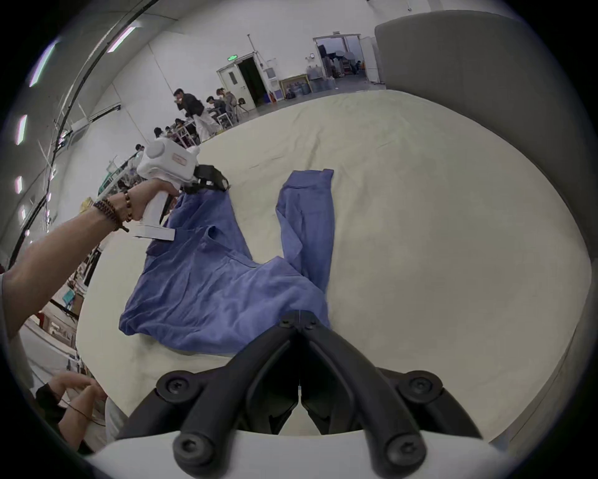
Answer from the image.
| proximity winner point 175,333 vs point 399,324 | Point 399,324 |
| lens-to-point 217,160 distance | 0.594 meters |
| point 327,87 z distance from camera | 4.417 meters |
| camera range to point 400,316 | 0.143 meters |
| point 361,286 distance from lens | 0.176 meters |
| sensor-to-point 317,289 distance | 0.180 meters |
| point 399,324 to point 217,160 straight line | 0.723 meters |
